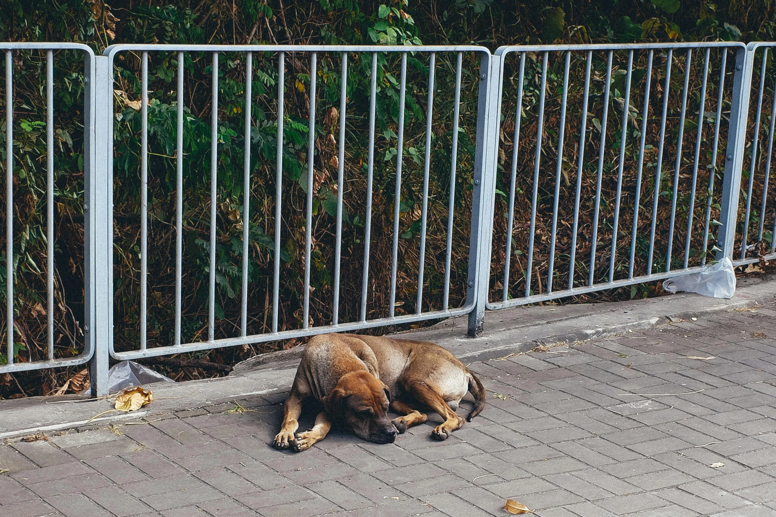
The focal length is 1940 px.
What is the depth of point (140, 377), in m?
11.453
